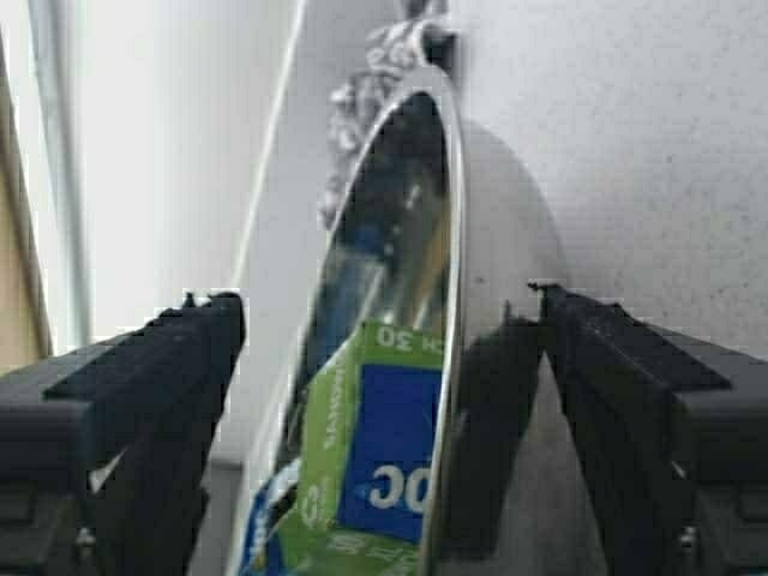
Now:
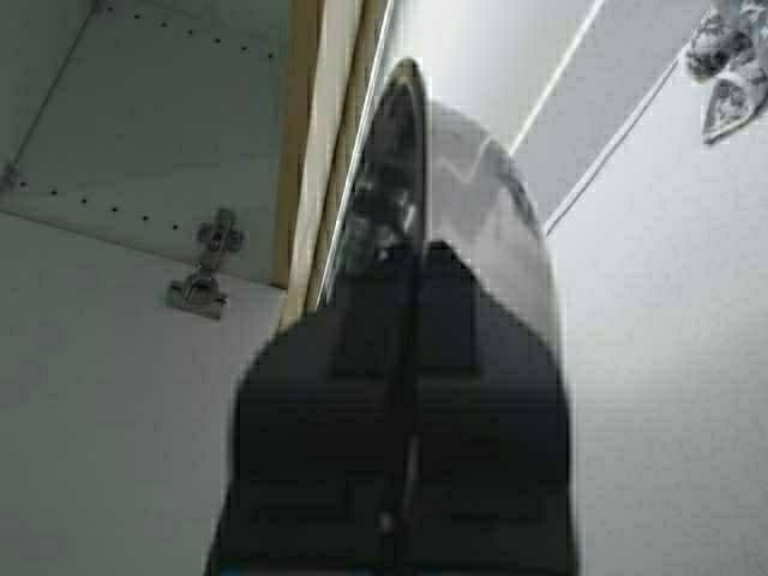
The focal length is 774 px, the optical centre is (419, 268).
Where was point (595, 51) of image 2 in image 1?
[275, 218]
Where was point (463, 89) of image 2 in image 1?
[167, 256]
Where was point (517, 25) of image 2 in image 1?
[195, 197]
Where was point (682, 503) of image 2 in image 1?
out of view
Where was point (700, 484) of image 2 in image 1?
out of view
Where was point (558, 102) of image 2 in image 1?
[260, 265]
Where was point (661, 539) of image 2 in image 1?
out of view
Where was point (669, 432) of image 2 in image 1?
out of view
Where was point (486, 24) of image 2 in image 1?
[165, 197]
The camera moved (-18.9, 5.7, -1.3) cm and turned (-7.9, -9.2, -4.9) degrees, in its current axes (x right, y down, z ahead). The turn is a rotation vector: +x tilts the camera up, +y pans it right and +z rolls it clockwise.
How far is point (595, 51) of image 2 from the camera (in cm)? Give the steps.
Match in image 1: (275, 218)
Lens distortion: small
Corrected for the turn = (275, 218) rotated by (7.9, 9.2, 4.9) degrees = (409, 104)
Disparity in x = 409 - 595 = -186 px
Pixels from centre = 409 - 419 = -10 px
Depth = (focal length * move right - pixels from centre * move ahead) / disparity = (774 * (-18.9) - (-10) * (-1.3)) / (-186) = (-14628.6 - 13) / (-186) = -14641.6 / (-186) = 78.7 cm
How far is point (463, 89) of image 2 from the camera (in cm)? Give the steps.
Match in image 1: (167, 256)
Lens distortion: small
Corrected for the turn = (167, 256) rotated by (7.9, 9.2, 4.9) degrees = (303, 135)
Disparity in x = 303 - 463 = -160 px
Pixels from centre = 303 - 419 = -116 px
Depth = (focal length * move right - pixels from centre * move ahead) / disparity = (774 * (-18.9) - (-116) * (-1.3)) / (-160) = (-14628.6 - 150.8) / (-160) = -14779.4 / (-160) = 92.4 cm
